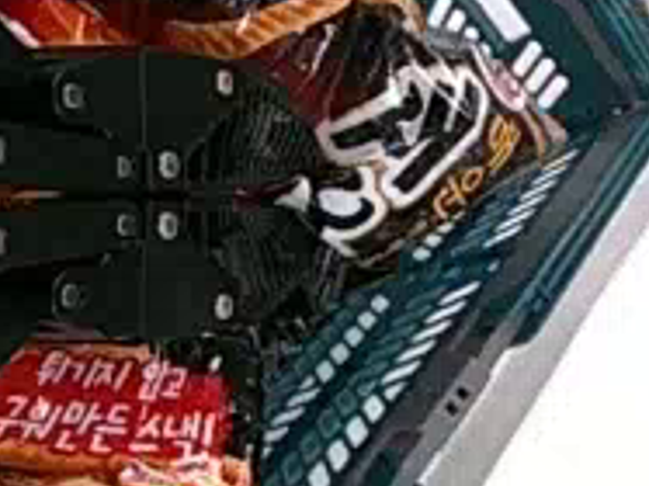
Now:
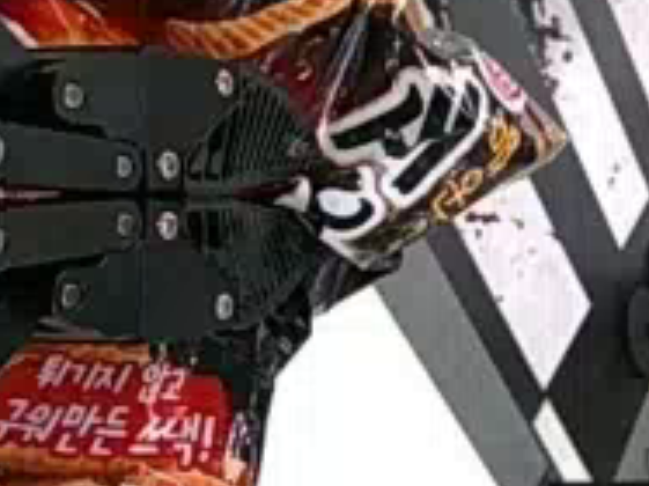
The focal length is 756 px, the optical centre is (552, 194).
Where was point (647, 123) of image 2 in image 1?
out of view
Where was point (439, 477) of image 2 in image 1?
out of view
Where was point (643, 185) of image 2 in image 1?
out of view
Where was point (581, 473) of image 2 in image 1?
out of view
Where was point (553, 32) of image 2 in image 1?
out of view
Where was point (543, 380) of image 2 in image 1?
out of view
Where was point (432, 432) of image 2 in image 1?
out of view
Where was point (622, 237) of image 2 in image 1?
out of view
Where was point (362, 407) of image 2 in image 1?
out of view
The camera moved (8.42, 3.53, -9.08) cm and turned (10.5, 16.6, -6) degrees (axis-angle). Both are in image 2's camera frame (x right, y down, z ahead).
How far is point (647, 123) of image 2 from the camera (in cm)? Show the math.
Same point in image 1: out of view, so can't triangulate
Depth by eye ≈ 309.7 cm
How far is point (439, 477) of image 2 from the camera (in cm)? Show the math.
Same point in image 1: out of view, so can't triangulate
Depth by eye ≈ 64.4 cm
